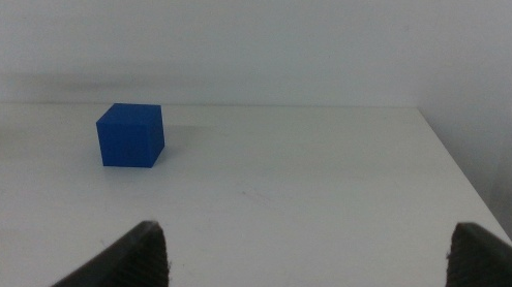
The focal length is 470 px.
From the hand's current position, the blue cube at (131, 135) is to the left.
The fingertips would draw even with the blue cube at (131, 135) after a forward move of 0.346 metres.
